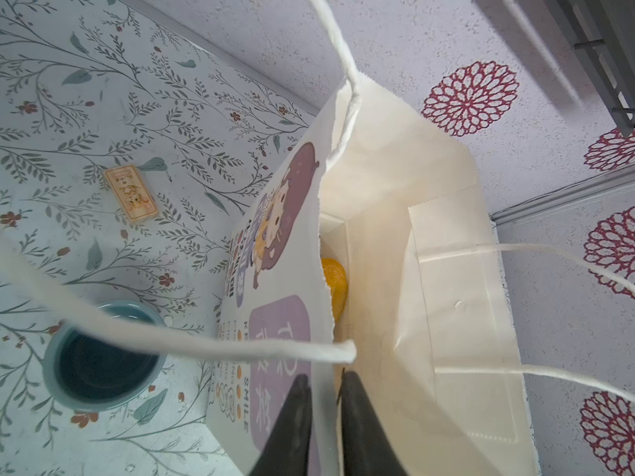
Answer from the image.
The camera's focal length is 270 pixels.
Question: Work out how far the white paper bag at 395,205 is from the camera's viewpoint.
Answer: 23.0 centimetres

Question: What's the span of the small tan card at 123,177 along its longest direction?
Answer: 6.2 centimetres

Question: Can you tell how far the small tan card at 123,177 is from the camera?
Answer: 29.4 centimetres

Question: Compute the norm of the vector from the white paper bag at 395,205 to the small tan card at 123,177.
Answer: 29.4 centimetres

